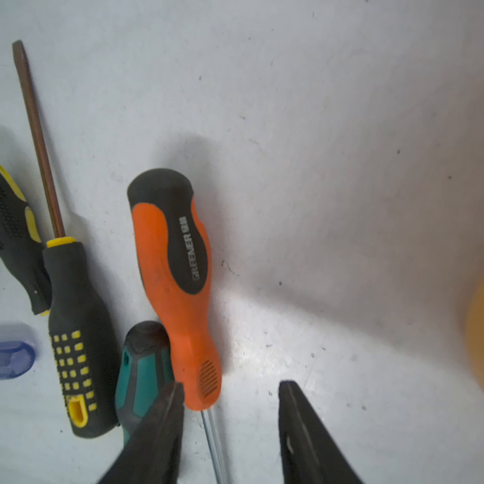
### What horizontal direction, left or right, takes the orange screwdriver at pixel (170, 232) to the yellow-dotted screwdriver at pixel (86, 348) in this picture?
Left

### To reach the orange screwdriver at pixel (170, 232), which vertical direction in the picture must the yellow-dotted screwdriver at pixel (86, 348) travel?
Up

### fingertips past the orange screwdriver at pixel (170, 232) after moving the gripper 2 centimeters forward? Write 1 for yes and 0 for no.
0

